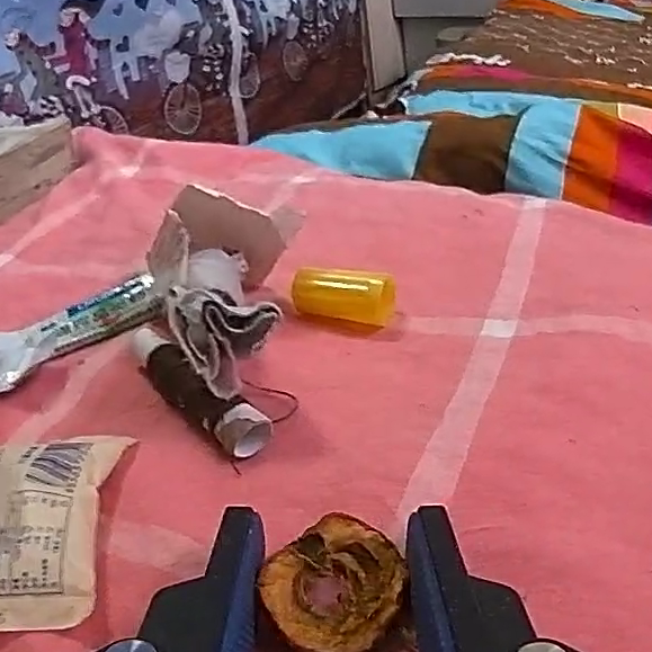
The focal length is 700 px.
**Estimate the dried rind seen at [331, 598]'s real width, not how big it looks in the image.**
Best guess: 0.025 metres.

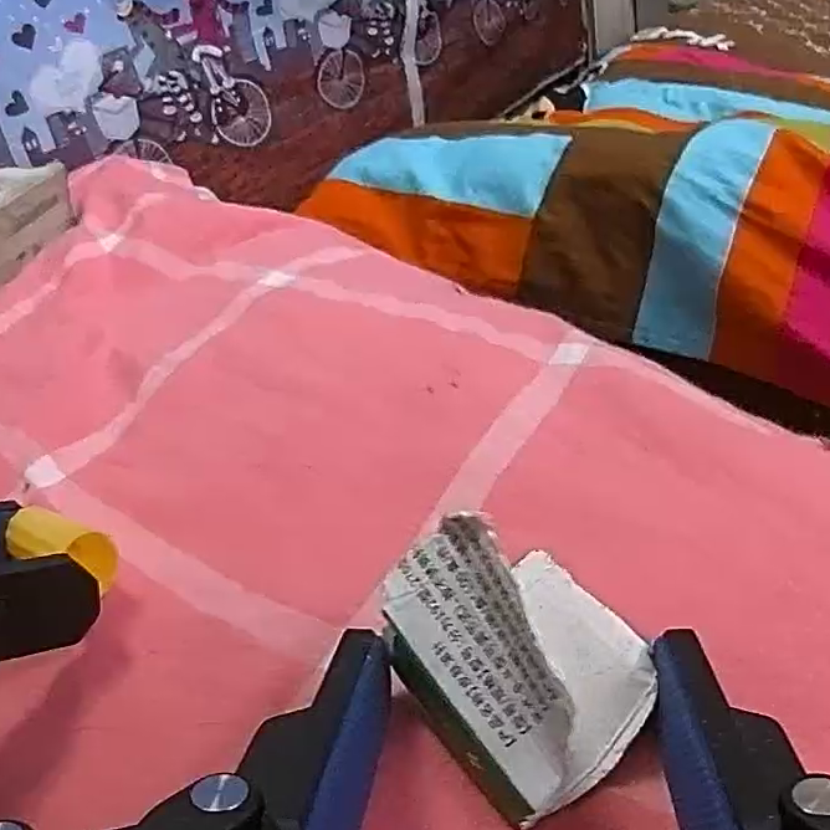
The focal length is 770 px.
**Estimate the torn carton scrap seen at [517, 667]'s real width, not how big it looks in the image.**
Best guess: 0.044 metres.

